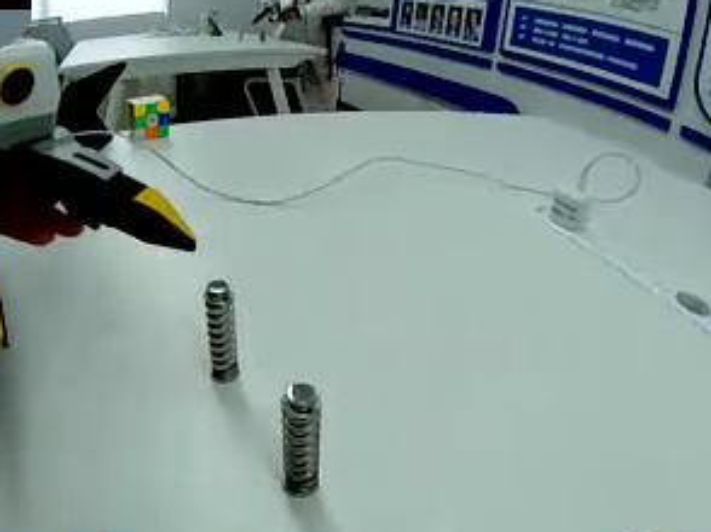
Tell me which of pixel (685,76) and pixel (97,177) sits nearer to the lens.
Looks like pixel (97,177).
the depth at pixel (327,235)?
About 447 mm.
Guess how far pixel (407,288) is from the lens.
The camera is 378 mm from pixel (407,288).
what depth is pixel (322,136) at
Looks like 748 mm.
Distance from pixel (685,76) to pixel (119,20)?
Looks like 4032 mm.
